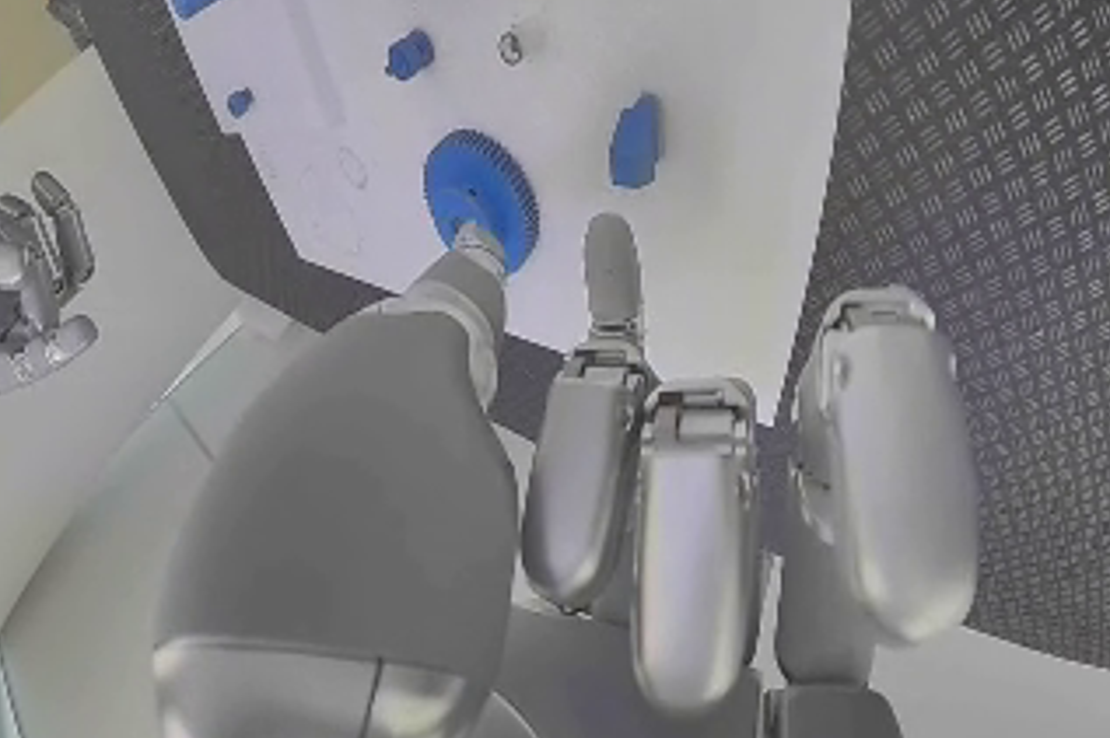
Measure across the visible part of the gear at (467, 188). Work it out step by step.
Real size: about 5.4 cm
Edge pixels: (426, 168), (539, 224)
Size in the image = sqrt((539 - 426)^2 + (224 - 168)^2) = 126 px
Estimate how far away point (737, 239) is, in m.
0.154
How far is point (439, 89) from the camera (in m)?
0.186
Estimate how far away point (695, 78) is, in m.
0.130
